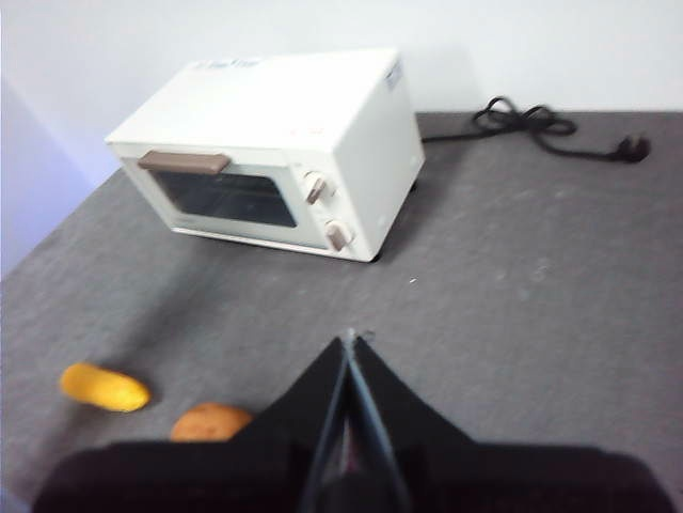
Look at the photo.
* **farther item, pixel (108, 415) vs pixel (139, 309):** pixel (139, 309)
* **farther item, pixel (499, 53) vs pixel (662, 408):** pixel (499, 53)
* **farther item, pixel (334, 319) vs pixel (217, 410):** pixel (334, 319)
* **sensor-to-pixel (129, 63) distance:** 102.3 cm
